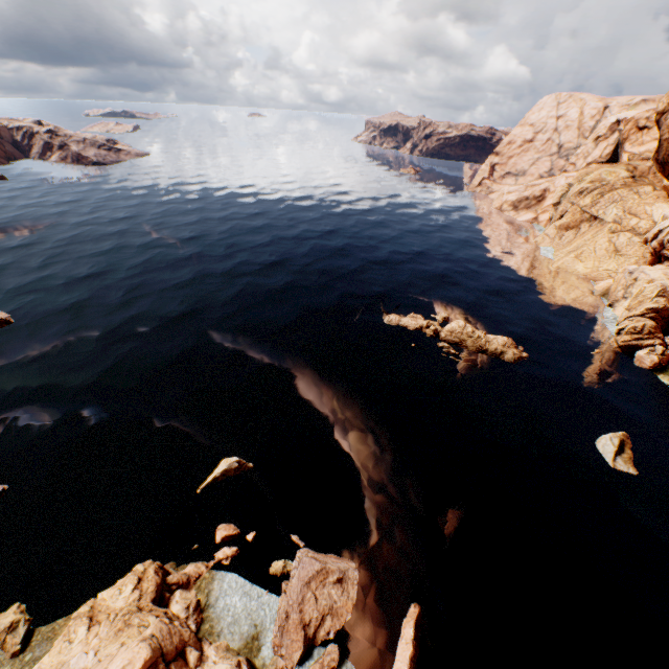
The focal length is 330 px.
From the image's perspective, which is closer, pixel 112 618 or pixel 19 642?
pixel 112 618

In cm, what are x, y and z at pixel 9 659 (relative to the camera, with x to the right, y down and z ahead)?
(-1687, 1687, 1739)

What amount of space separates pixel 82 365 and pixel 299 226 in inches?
2013

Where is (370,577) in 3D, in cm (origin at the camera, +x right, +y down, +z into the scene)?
(230, 1551, 2134)

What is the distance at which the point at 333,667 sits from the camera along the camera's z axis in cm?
1770

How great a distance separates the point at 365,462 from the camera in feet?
91.7

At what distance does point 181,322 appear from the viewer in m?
42.6

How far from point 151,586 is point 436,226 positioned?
80195 mm

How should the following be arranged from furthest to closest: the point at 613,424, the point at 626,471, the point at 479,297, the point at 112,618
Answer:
the point at 479,297 → the point at 613,424 → the point at 626,471 → the point at 112,618

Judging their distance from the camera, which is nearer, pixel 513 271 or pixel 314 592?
pixel 314 592

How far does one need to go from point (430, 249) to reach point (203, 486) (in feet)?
192

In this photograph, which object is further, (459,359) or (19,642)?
(459,359)

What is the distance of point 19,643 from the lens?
17.7 meters

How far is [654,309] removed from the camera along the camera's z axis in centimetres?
3916

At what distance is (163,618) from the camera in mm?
17219

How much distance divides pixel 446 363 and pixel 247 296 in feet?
95.1

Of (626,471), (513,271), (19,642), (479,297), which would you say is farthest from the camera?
(513,271)

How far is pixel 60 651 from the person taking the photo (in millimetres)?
16094

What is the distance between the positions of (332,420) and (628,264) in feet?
196

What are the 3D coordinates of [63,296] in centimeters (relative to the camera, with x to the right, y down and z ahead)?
(-3740, -526, 4612)

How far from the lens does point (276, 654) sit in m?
17.7

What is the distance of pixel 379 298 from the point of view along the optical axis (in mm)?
50219

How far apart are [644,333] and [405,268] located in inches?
1315
